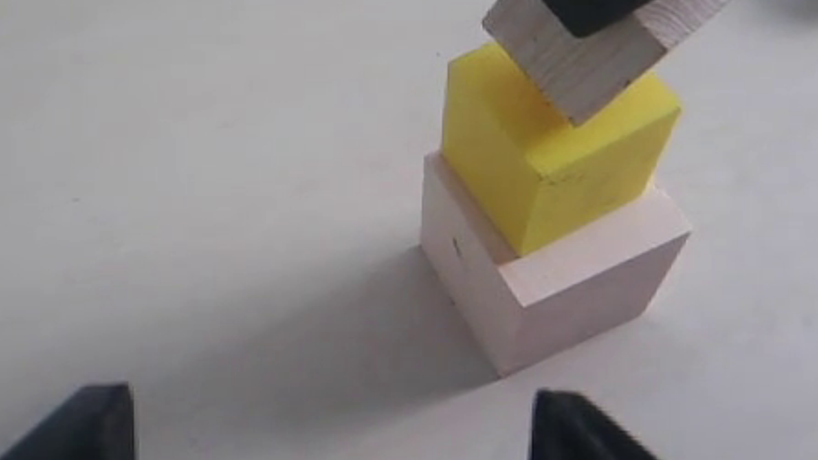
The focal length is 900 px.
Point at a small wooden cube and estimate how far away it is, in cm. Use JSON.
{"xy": [530, 308], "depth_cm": 35.5}
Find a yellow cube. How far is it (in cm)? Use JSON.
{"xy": [543, 176], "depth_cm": 31.0}
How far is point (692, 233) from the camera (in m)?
0.450
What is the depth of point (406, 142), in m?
0.490
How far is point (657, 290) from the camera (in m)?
0.434
